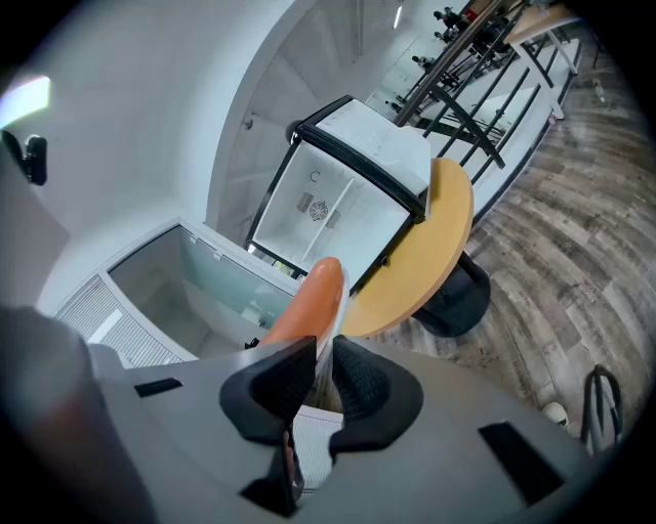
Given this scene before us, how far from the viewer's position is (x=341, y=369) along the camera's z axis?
92mm

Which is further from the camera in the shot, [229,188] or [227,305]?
[229,188]

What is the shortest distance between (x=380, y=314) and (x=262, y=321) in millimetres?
1905

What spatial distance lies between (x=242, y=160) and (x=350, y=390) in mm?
3264

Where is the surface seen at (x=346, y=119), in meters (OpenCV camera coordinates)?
(0.066, -0.473, 0.414)

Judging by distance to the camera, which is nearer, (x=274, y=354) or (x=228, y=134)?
(x=274, y=354)

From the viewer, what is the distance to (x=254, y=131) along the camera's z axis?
6.846 ft

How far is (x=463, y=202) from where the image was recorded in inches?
12.62

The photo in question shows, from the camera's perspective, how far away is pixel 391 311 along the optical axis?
15.63 inches

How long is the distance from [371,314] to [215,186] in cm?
181.6

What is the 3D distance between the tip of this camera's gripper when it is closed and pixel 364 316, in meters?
0.435

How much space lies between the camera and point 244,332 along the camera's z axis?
2.295 meters

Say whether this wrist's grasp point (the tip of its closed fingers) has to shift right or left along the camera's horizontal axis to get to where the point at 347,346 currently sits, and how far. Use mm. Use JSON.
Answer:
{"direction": "right", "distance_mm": 20}

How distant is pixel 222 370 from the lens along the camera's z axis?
0.051 meters

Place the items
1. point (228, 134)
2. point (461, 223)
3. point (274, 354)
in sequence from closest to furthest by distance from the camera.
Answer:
point (274, 354)
point (461, 223)
point (228, 134)

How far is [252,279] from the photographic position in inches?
59.98

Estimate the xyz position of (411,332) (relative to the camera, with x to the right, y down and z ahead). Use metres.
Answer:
(0.647, 0.561, 1.040)

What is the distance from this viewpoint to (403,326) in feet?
3.728

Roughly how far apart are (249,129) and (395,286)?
3.129m

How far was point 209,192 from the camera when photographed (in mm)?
1272

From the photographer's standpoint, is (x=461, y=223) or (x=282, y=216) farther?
(x=282, y=216)

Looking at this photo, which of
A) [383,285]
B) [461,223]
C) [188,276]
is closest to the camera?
[461,223]

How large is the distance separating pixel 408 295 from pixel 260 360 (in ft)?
1.292

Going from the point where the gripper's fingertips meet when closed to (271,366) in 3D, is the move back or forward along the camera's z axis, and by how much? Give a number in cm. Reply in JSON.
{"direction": "back", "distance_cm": 4.5}

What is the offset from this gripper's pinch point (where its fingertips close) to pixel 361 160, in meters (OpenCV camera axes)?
(0.102, -0.331, 0.279)

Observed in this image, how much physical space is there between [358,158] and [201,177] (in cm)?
163.6

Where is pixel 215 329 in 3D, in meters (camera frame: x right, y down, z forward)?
(-2.178, 1.367, 2.492)
